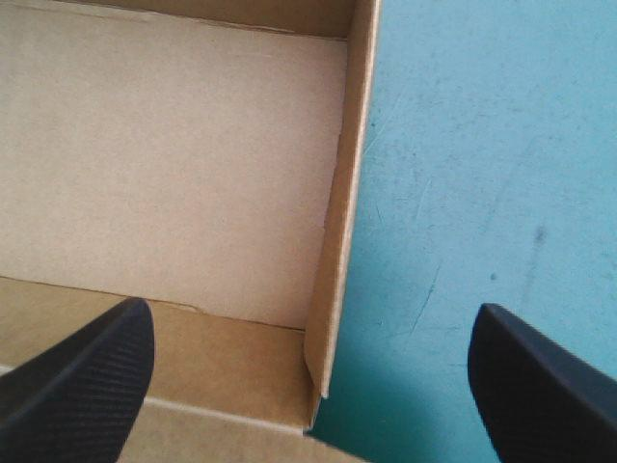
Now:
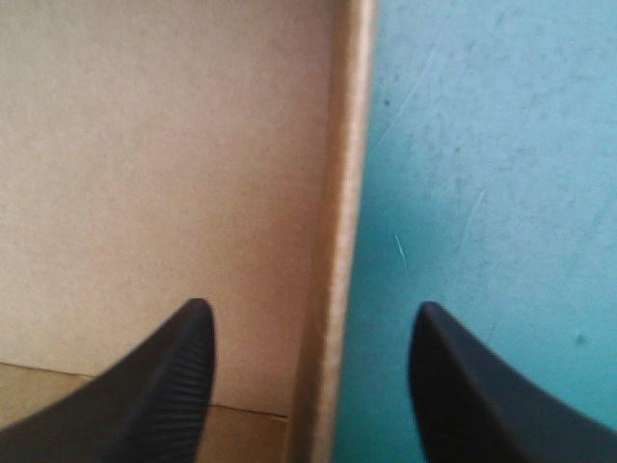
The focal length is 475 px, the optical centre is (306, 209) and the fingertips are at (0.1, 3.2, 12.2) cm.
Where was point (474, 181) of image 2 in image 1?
[424, 174]
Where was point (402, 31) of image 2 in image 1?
[382, 85]
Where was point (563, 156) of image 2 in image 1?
[475, 160]
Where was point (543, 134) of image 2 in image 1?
[463, 147]
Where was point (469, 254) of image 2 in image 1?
[422, 220]
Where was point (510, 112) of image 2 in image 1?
[444, 133]
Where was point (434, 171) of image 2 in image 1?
[400, 166]
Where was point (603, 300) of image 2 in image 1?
[505, 250]
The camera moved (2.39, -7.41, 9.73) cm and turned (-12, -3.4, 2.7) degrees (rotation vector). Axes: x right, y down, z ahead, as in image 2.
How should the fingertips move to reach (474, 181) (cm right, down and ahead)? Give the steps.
Match in image 1: (424, 174)
Lens distortion: small
Corrected for the turn = (424, 174) rotated by (12, 3.4, -2.7) degrees = (456, 63)
Shift in y = 63 − 181 = -118 px
Pixels from centre = 63 − 209 = -146 px
Depth = (focal length × move down − pixels from centre × move ahead) ÷ shift = (475 × (-7.41) − (-146) × 9.73) ÷ (-118) = (-3519.75 − (-1420.58)) ÷ (-118) = -2099.17 ÷ (-118) = 17.8 cm
Right of the camera = (x − centre x) × depth ÷ focal length = (474 − 306) × 17.8 ÷ 475 = 6.3 cm
Down from the camera = (y − centre y) × depth ÷ focal length = (181 − 209) × 17.8 ÷ 475 = -1.0 cm
From the fingertips = (right, down, depth) − fingertips = (6.3, -1.0, 17.8) − (0.1, 3.2, 12.2) = (6.2, -4.2, 5.6) cm
Is that point where the fingertips would close? no
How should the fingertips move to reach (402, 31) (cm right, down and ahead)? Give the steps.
Match in image 1: (382, 85)
Lens distortion: small
Corrected for the turn = (382, 85) rotated by (12, 3.4, -2.7) degrees = (410, -36)
Shift in y = -36 − 31 = -67 px
Pixels from centre = -36 − 209 = -245 px
Depth = (focal length × move down − pixels from centre × move ahead) ÷ shift = (475 × (-7.41) − (-245) × 9.73) ÷ (-67) = (-3519.75 − (-2383.85)) ÷ (-67) = -1135.9 ÷ (-67) = 17.0 cm
Right of the camera = (x − centre x) × depth ÷ focal length = (402 − 306) × 17.0 ÷ 475 = 3.4 cm
Down from the camera = (y − centre y) × depth ÷ focal length = (31 − 209) × 17.0 ÷ 475 = -6.4 cm
From the fingertips = (right, down, depth) − fingertips = (3.4, -6.4, 17.0) − (0.1, 3.2, 12.2) = (3.3, -9.6, 4.8) cm
Is that point where the fingertips would close? no
